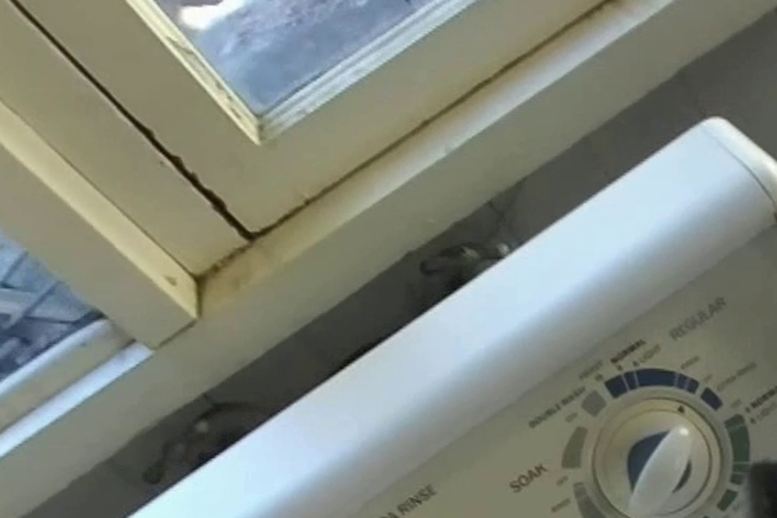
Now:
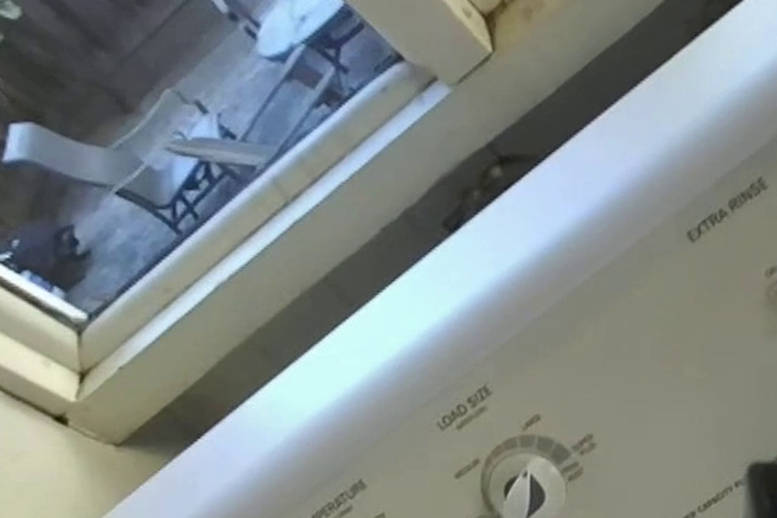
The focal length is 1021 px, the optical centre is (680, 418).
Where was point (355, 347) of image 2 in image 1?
out of view
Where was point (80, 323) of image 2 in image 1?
out of view
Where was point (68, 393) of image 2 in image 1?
out of view
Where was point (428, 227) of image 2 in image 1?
[128, 475]
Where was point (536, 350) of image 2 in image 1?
out of view
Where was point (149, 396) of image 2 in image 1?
out of view
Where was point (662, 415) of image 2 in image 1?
out of view
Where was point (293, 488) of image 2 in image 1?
out of view
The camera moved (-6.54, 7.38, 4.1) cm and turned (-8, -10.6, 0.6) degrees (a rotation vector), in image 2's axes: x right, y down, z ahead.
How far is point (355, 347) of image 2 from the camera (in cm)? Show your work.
Same point in image 1: out of view, so can't triangulate
Depth by eye ≈ 52.3 cm
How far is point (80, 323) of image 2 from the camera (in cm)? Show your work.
Same point in image 1: out of view, so can't triangulate
Depth by eye ≈ 74.3 cm
